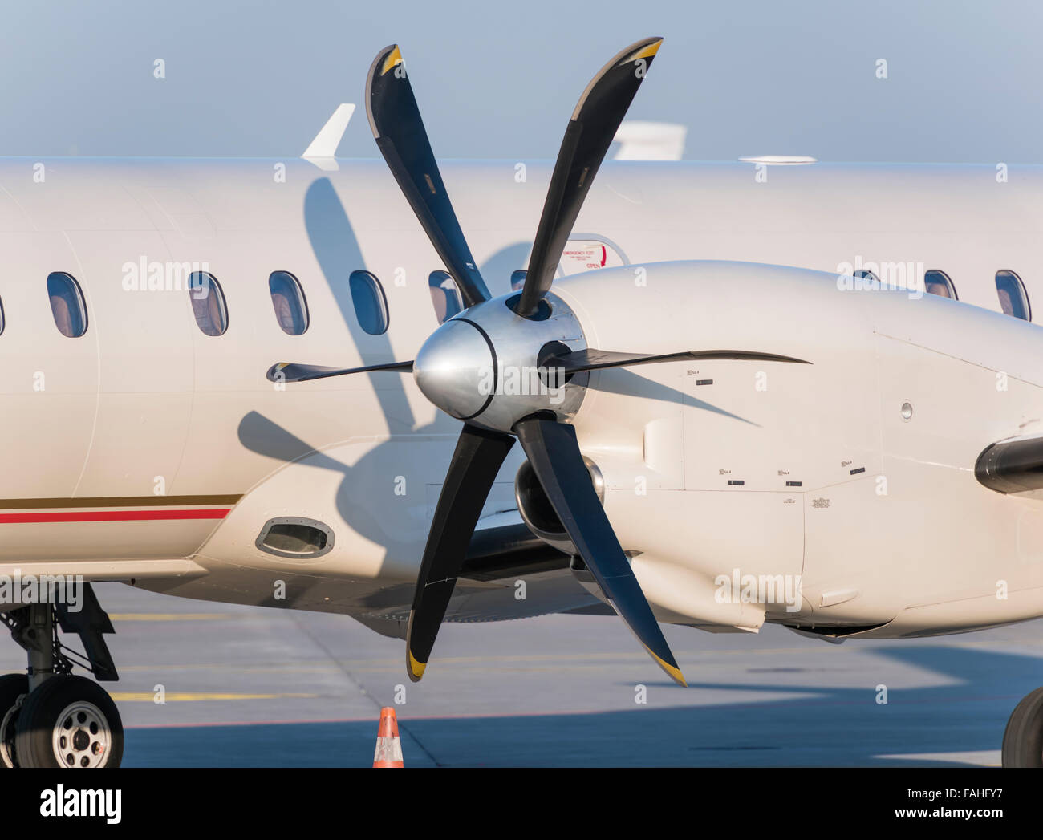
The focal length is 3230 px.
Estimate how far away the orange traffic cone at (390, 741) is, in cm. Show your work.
Edge pixels: (387, 706), (388, 767)
Actual size ≈ 37.1 cm
Apparent size = √((388 - 387)² + (767 - 706)²) = 61 px
Distance = focal length × actual size / apparent size = 3230 × 37.1 / 61 = 1964.5 cm
